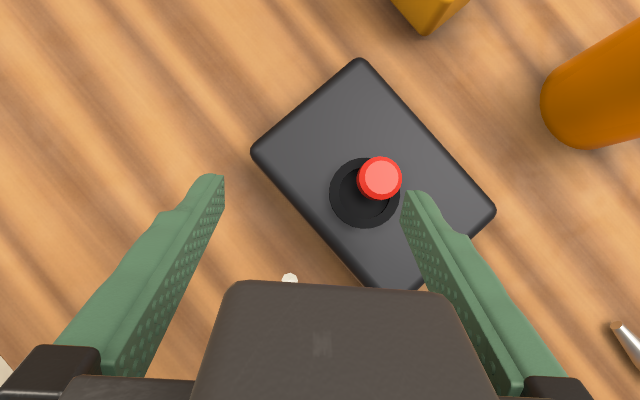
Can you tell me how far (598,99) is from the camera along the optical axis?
0.227m

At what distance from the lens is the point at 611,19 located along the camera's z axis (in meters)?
0.287

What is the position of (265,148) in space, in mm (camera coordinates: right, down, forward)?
(-34, -32, 228)

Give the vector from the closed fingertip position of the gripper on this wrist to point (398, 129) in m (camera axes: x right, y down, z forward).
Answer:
(0.052, -0.044, 0.066)

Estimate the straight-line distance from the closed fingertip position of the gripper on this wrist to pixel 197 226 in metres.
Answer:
0.059

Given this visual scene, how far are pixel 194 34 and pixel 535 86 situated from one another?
25.6 centimetres

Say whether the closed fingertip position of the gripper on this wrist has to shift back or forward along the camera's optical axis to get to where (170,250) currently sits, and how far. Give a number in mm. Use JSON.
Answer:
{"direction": "back", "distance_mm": 60}

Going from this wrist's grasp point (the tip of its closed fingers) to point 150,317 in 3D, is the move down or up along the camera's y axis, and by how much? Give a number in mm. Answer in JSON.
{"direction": "down", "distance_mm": 29}

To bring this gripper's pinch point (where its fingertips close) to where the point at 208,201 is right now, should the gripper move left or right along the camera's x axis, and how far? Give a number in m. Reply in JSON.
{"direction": "left", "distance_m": 0.039}

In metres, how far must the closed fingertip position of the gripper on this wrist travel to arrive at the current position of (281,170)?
0.066

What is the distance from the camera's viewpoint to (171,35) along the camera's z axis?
0.265 metres

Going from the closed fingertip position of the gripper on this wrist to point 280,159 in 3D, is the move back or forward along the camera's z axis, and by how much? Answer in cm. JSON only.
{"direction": "forward", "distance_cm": 6.0}

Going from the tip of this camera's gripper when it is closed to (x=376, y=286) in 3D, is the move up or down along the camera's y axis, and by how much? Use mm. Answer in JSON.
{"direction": "down", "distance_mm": 54}

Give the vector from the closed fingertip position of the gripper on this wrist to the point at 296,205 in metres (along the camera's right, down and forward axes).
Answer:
(-0.012, 0.004, 0.062)

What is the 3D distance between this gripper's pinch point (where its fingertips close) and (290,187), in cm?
6.2

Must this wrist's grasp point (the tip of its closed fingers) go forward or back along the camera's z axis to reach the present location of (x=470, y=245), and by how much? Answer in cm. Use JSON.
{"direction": "back", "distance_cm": 4.2}

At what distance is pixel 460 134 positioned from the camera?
0.273 metres

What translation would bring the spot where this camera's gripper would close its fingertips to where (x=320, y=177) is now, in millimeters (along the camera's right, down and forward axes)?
(3, -13, 61)

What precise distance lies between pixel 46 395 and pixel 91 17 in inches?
11.15

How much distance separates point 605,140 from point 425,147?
128mm
